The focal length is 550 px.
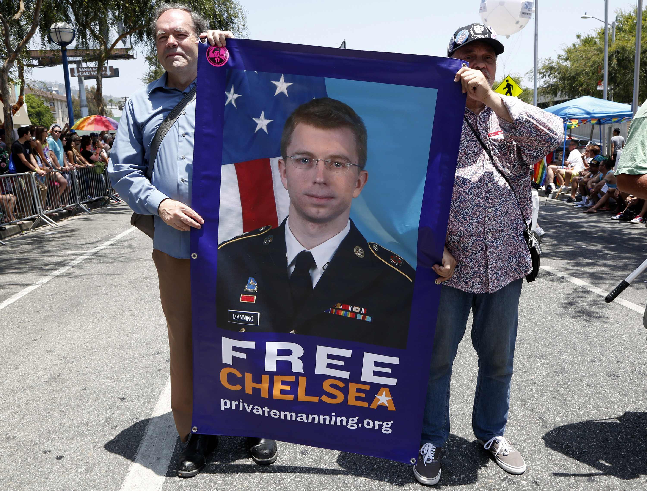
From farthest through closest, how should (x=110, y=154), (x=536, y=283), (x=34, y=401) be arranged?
(x=536, y=283) → (x=34, y=401) → (x=110, y=154)

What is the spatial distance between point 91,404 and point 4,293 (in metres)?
3.78

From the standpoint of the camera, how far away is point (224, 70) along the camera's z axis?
95.1 inches

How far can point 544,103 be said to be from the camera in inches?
2425

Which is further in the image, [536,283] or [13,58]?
[13,58]

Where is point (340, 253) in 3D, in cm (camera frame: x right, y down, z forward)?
(8, 4, 248)

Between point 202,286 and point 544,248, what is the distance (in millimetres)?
7388

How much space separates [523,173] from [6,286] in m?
6.58

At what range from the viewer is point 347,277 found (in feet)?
8.14

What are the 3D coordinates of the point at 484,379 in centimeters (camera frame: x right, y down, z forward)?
(83, 69, 282)

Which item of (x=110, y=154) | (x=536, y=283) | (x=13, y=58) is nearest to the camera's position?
(x=110, y=154)

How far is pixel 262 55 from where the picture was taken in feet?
7.77

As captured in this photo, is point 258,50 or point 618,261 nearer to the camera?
point 258,50

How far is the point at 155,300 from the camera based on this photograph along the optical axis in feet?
19.8

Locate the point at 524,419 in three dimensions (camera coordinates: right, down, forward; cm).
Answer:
(122, 105, 332)

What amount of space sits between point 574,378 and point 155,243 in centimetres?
302

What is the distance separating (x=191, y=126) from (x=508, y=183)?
151 cm

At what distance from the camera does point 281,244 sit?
99.3 inches

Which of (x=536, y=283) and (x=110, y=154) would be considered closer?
(x=110, y=154)

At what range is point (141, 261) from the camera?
805 cm

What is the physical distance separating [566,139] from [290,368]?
811 inches

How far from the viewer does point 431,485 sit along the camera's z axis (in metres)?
2.66

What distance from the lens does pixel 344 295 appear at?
249cm
